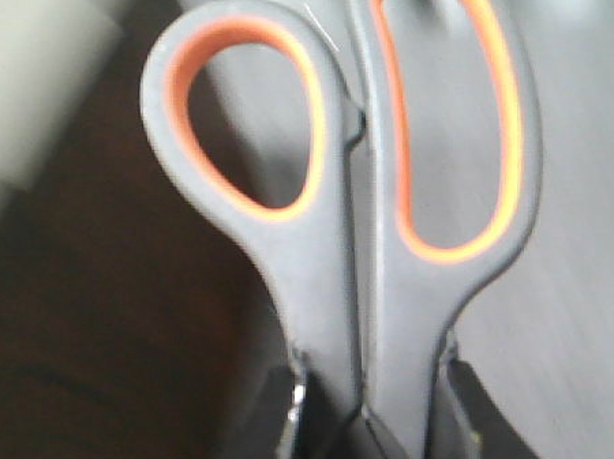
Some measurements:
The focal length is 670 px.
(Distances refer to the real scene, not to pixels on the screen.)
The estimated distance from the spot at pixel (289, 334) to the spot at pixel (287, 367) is 0.6cm.
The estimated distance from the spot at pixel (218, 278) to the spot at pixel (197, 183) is 25.4cm.
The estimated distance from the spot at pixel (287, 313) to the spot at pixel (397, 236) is 2.4cm.
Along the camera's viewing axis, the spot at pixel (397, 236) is 12.0cm out.
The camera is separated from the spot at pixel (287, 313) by 11.9cm.
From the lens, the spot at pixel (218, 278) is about 37.2cm away.
